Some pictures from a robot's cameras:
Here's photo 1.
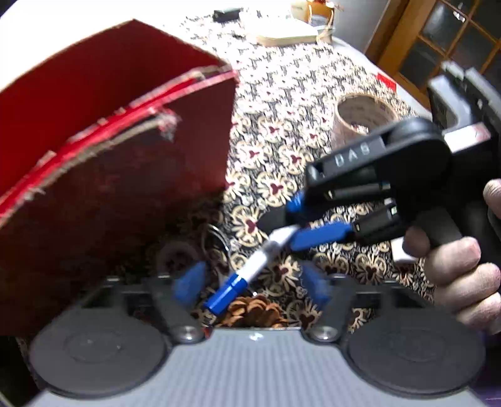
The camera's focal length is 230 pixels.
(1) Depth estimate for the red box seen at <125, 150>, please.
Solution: Around 108 mm.
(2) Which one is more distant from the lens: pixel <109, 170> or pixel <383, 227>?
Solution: Looks like pixel <383, 227>.
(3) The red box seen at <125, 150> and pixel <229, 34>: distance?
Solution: Just about 556 mm.
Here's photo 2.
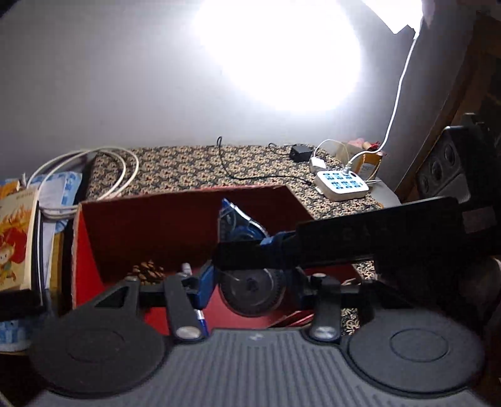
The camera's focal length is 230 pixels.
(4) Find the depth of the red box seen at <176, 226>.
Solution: Around 291 mm.
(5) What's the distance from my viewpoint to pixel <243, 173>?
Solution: Depth: 569 mm.
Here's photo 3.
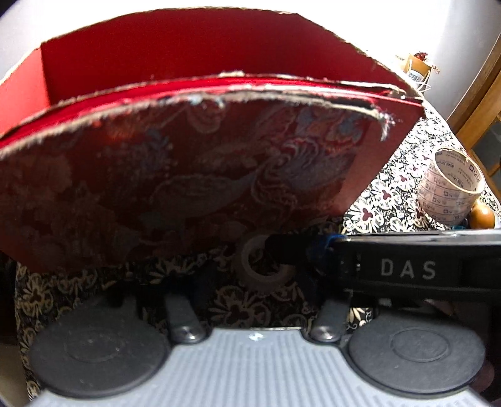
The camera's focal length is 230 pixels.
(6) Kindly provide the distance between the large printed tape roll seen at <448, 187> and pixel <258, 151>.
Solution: Close to 214 mm.
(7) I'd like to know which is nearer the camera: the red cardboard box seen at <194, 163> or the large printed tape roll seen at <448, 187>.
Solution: The red cardboard box is closer.
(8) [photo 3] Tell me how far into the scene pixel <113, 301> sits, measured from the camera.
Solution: It's roughly 67 mm from the lens.
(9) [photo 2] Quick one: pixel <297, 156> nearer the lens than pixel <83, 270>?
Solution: no
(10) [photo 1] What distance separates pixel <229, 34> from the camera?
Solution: Approximately 474 mm.
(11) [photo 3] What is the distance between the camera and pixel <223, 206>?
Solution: Estimated at 122 mm.
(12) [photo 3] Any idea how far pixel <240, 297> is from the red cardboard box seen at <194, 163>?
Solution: Around 104 mm, point to point.
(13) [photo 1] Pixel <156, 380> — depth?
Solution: I'd estimate 39 mm.
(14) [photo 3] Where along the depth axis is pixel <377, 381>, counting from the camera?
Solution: 37 mm from the camera.
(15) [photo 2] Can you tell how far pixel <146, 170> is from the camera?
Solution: That's 473 mm.
